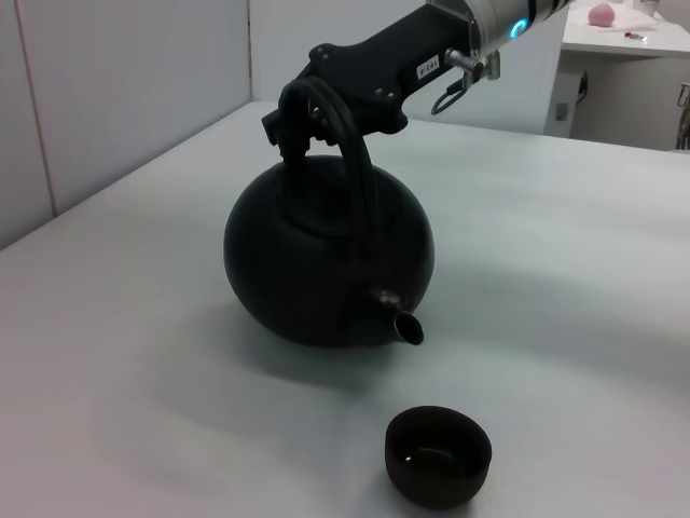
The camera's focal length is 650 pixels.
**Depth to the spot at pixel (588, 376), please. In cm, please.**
Looking through the camera, the spot at pixel (588, 376) is about 41.5 cm away.

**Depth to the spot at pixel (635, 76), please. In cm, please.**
Looking through the camera, the spot at pixel (635, 76) is about 183.7 cm away.

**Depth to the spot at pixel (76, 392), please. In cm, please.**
Looking through the camera, the spot at pixel (76, 392) is about 38.7 cm away.

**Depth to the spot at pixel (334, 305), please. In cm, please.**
Looking through the camera, the spot at pixel (334, 305) is about 37.5 cm away.

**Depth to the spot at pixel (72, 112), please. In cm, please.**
Looking through the camera, the spot at pixel (72, 112) is about 58.7 cm away.

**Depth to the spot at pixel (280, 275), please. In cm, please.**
Looking through the camera, the spot at pixel (280, 275) is about 37.8 cm away.

